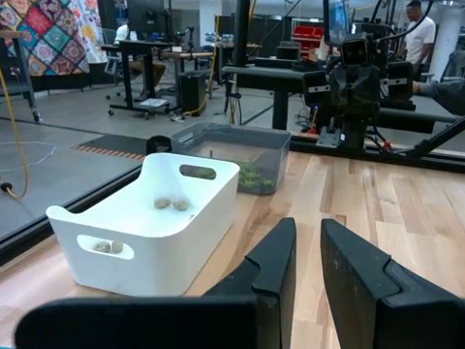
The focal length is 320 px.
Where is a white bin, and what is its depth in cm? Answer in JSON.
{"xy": [171, 237], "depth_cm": 27.0}
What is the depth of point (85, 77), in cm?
547.3
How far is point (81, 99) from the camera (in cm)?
507.7
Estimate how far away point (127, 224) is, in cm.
40.8
